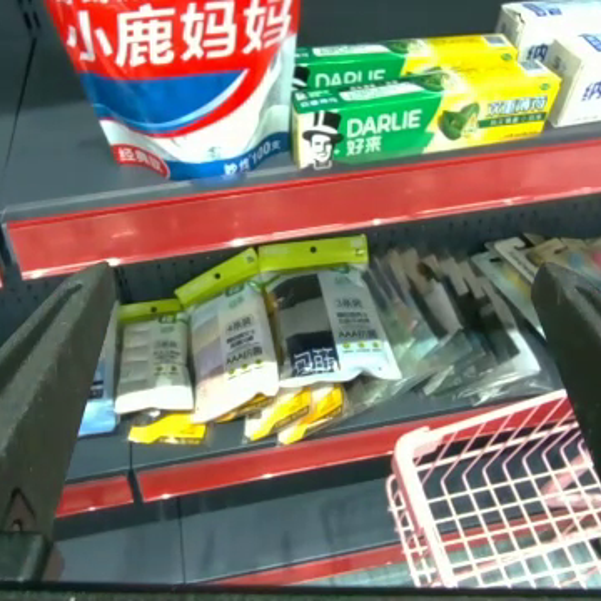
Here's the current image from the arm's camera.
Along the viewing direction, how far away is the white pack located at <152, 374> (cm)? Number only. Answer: 67.7
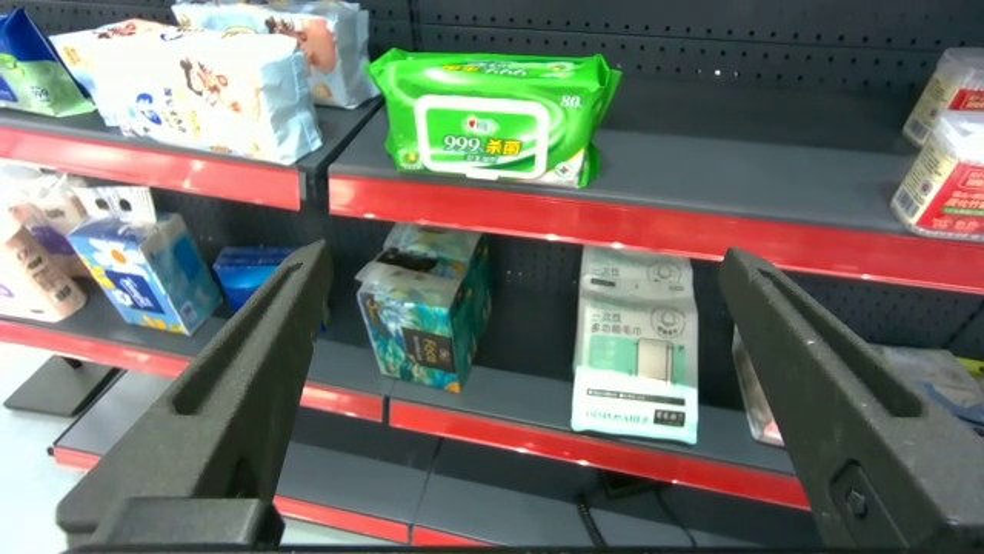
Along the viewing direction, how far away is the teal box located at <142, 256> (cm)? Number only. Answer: 70.2
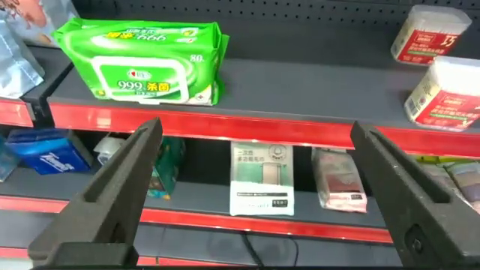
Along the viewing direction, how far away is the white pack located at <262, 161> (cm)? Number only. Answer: 65.2
